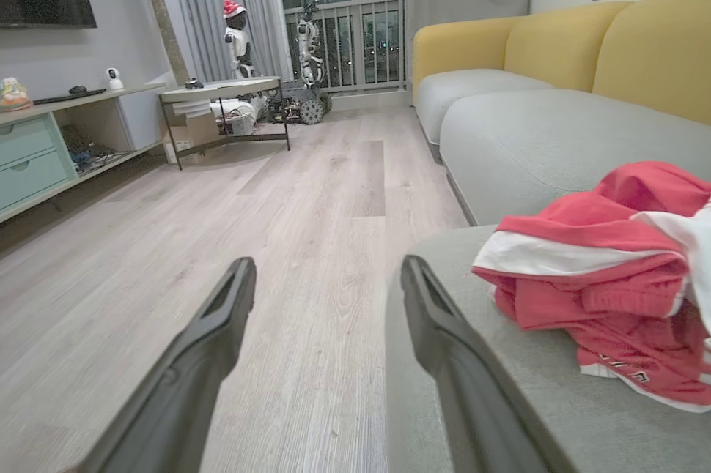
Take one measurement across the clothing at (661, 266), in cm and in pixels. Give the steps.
Physical span ~ 16.4 cm
Edge pixels: (620, 378), (695, 178)
Apparent span = sqrt((695 - 620)**2 + (378 - 178)**2) = 214 px
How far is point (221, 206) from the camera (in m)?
1.663
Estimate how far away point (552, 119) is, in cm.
101.0
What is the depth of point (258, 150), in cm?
252.8
